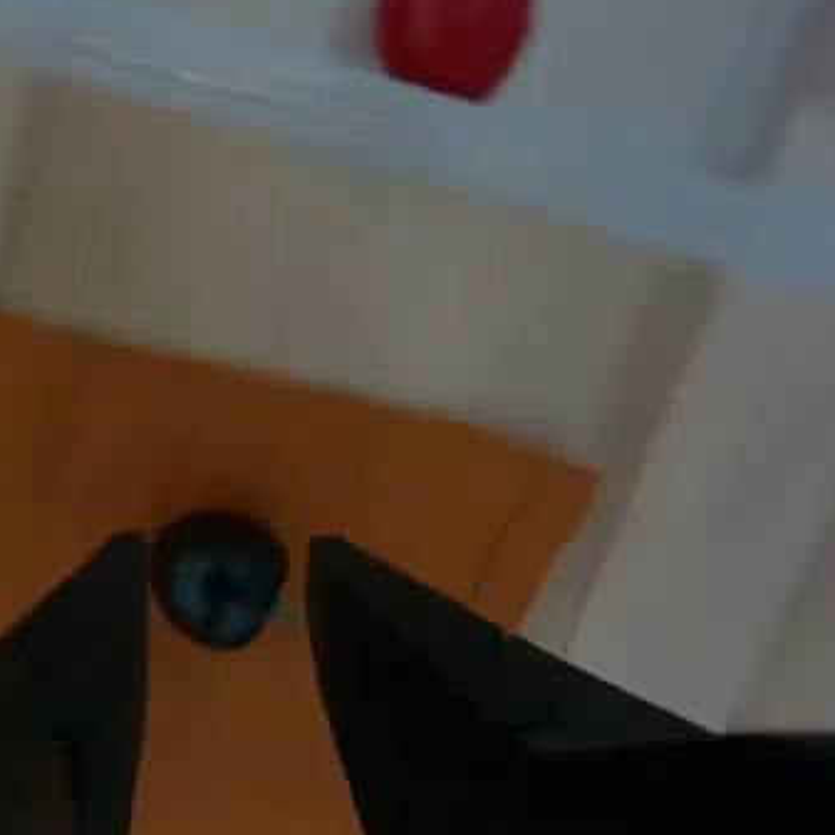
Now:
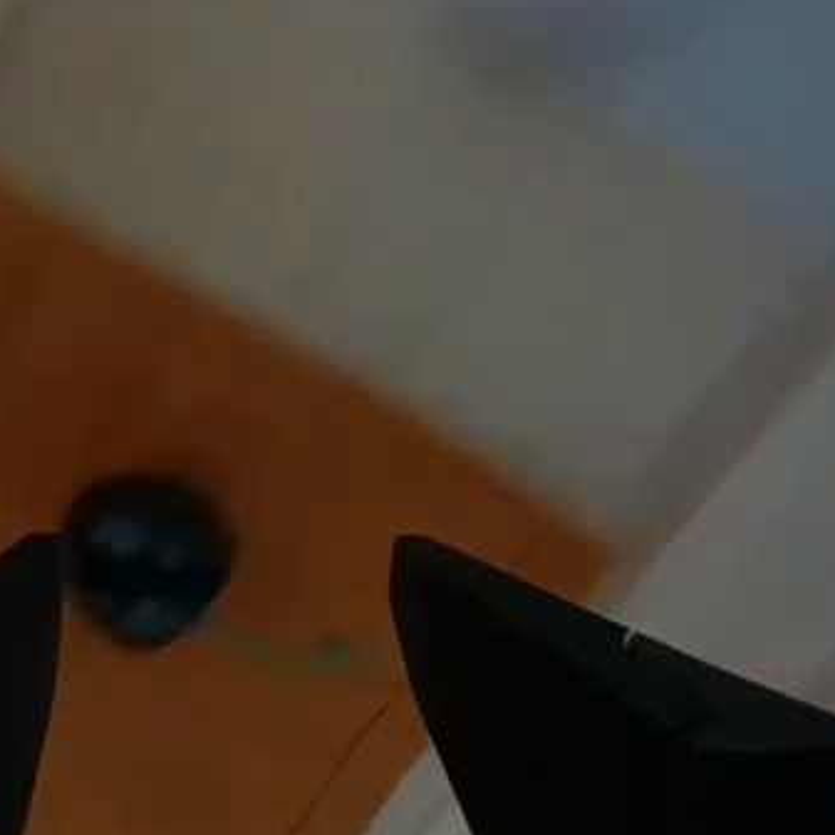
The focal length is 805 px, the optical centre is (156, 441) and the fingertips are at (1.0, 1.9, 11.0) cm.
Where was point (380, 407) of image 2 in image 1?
[374, 408]
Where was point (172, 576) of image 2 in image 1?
[244, 583]
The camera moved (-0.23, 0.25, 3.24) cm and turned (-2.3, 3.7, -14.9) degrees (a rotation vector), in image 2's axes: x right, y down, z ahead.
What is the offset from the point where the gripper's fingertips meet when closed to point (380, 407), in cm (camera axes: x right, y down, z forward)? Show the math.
In image 1: (374, 408)
Lens distortion: small
With the camera's turn undone = (374, 408) rotated by (2.3, -3.7, 14.9) degrees = (325, 426)
Shift in x = 325 - 380 = -55 px
Pixels from centre = 325 - 156 = 169 px
Depth = (focal length * move right - pixels from centre * move ahead) / shift = (805 * (-0.23) - 169 * 3.24) / (-55) = (-185.15 - 547.56) / (-55) = -732.71 / (-55) = 13.3 cm
Right of the camera = (x - centre x) * depth / focal length = (380 - 156) * 13.3 / 805 = 3.7 cm
Down from the camera = (y - centre y) * depth / focal length = (407 - 441) * 13.3 / 805 = -0.6 cm
Offset = (right, down, depth) - fingertips = (3.7, -0.6, 13.3) - (1.0, 1.9, 11.0) = (2.7, -2.5, 2.3) cm
Would closing now pinch that exact spot? no
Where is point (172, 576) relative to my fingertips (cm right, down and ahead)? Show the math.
In image 1: (244, 583)
Lens distortion: small
With the camera's turn undone = (244, 583) rotated by (2.3, -3.7, 14.9) degrees = (157, 561)
Shift in x = 157 - 172 = -15 px
Pixels from centre = 157 - 156 = 1 px
Depth = (focal length * move right - pixels from centre * move ahead) / shift = (805 * (-0.23) - 1 * 3.24) / (-15) = (-185.15 - 3.24) / (-15) = -188.39 / (-15) = 12.6 cm
Right of the camera = (x - centre x) * depth / focal length = (172 - 156) * 12.6 / 805 = 0.3 cm
Down from the camera = (y - centre y) * depth / focal length = (576 - 441) * 12.6 / 805 = 2.1 cm
Offset = (right, down, depth) - fingertips = (0.3, 2.1, 12.6) - (1.0, 1.9, 11.0) = (-0.7, 0.2, 1.6) cm
Would closing now pinch that exact spot? maybe
